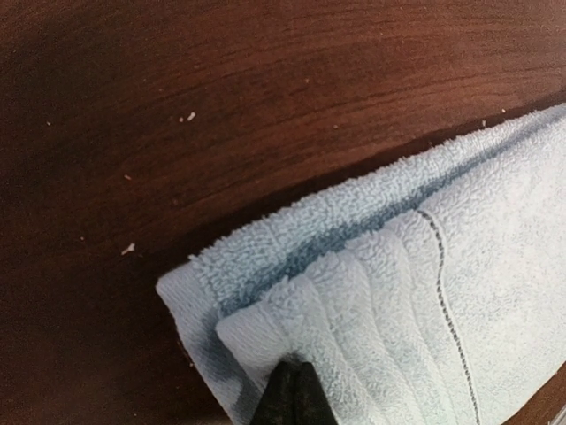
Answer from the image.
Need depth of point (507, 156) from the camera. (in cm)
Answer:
10.7cm
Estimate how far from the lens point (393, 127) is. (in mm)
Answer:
107mm
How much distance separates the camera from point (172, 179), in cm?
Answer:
9.0cm
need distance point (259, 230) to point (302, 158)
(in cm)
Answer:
3.0cm
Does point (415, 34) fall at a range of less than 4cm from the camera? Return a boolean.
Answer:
false
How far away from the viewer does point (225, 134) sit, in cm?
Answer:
9.4cm
